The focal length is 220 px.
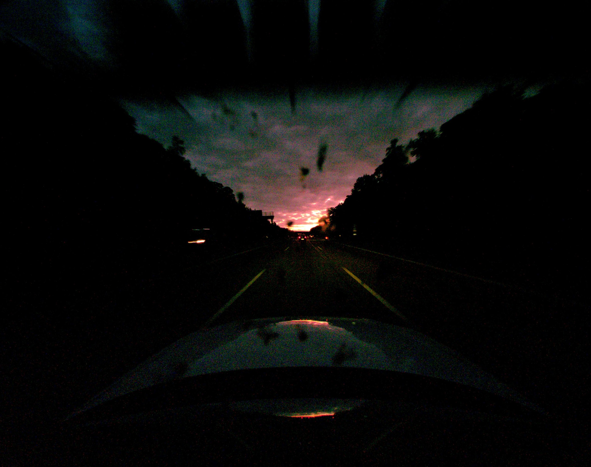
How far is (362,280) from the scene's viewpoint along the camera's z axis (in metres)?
7.00

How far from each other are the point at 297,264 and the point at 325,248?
11014 millimetres

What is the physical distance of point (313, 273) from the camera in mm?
8213

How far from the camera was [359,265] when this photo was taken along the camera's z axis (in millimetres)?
10059

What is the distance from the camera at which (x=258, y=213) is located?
56.4 meters

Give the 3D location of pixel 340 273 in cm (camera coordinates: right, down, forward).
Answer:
(153, 152, 827)

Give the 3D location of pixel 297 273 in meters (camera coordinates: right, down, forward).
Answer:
(-0.08, 1.55, 8.41)

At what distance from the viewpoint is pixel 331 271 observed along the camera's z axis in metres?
8.79

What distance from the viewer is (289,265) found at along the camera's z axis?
10346 mm

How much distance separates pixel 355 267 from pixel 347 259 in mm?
3070

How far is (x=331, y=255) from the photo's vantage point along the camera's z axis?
1532 centimetres

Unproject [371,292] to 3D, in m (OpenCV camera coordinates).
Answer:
(1.82, 1.50, 5.60)

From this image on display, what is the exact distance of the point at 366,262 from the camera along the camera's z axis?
11.0 m

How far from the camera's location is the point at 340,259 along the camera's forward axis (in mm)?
12621
